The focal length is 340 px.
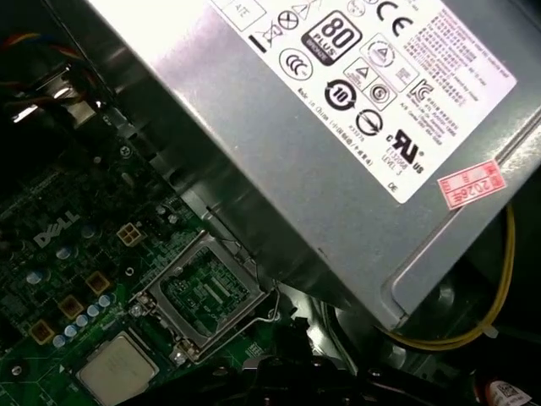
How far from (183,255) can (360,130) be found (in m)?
0.15

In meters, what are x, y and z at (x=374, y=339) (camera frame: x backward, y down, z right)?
(-0.213, 0.085, 0.068)

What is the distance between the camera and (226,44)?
0.222ft

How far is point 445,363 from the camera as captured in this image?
0.21 m

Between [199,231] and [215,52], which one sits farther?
[199,231]

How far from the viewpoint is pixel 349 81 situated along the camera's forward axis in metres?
0.07

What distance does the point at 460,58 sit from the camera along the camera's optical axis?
74 mm

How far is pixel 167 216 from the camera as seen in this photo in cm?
19.9

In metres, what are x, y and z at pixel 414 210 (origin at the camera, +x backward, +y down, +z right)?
(-0.068, 0.001, 0.029)

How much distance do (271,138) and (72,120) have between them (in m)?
0.15

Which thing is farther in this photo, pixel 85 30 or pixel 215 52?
pixel 85 30

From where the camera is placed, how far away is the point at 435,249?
6.7cm

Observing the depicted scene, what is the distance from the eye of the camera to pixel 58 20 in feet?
0.38

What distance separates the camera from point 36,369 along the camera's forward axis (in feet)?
0.58

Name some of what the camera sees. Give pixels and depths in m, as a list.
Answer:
- grey power supply [338,127]: 0.068 m

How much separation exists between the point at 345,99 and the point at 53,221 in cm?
18.6

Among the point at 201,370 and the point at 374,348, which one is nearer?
the point at 201,370

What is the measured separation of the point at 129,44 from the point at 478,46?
0.08m
